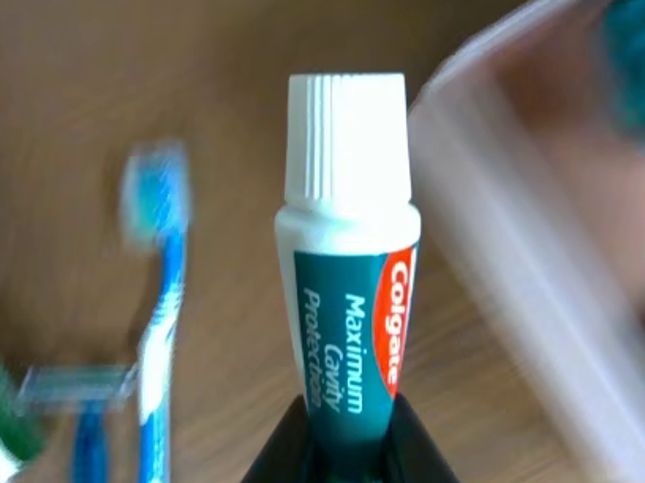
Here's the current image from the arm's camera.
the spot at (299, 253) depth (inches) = 2.7
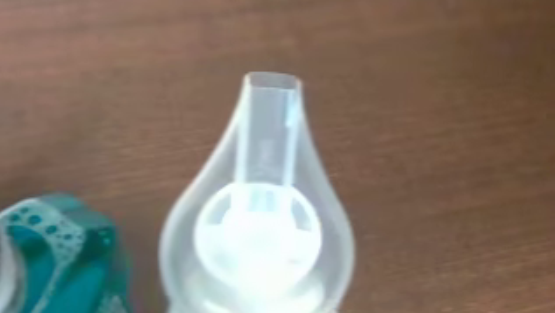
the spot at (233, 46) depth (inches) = 14.8
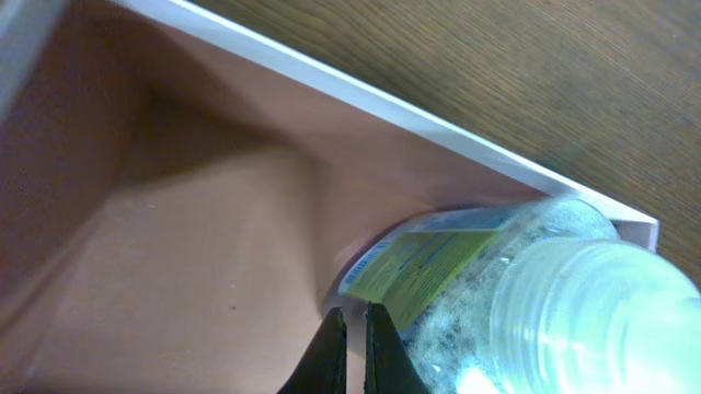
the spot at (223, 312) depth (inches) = 6.6
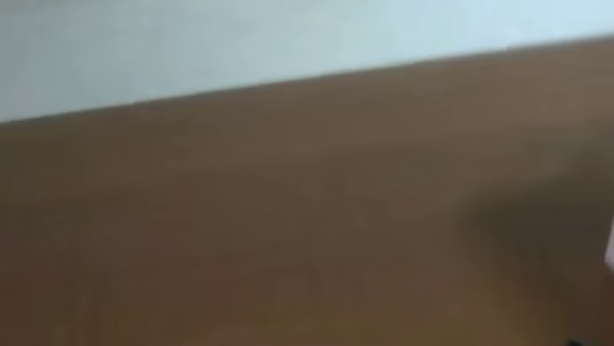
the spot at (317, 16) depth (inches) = 23.8
